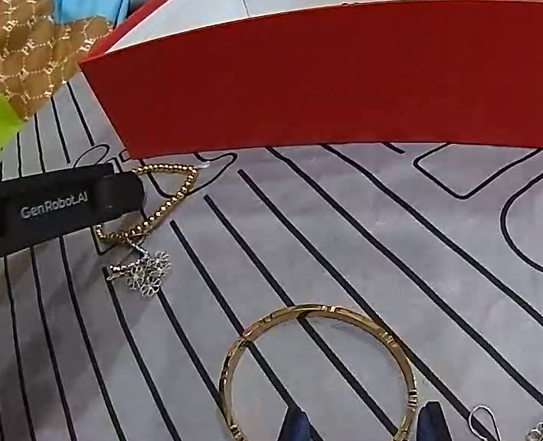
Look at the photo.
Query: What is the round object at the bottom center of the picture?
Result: A gold bangle
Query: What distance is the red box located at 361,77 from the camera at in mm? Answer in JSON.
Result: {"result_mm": 176}
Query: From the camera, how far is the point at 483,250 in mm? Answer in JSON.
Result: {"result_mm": 146}
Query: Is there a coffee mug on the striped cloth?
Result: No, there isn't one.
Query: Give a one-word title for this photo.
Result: Jewelry
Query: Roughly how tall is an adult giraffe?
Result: An adult giraffe is usually about 4.5 to 5.5 metres tall.
